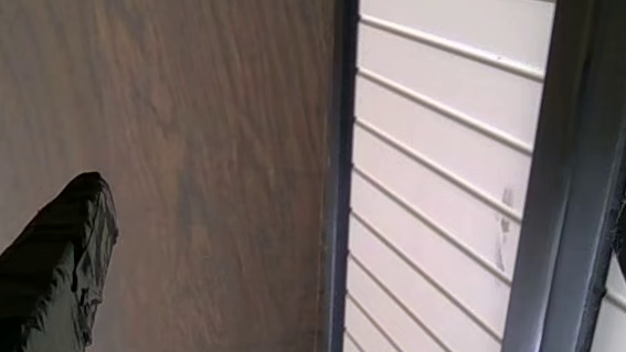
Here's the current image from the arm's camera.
depth at the spot at 230,181: 43 cm
the handle bar at 565,235 / the spot at 95,85 distance: 28 cm
range to the handle bar at 565,235: 18 cm
distance camera to the spot at 621,318: 17 cm
depth at the spot at 274,91: 42 cm
spatial distance the spot at 621,318 to the spot at 230,181: 29 cm
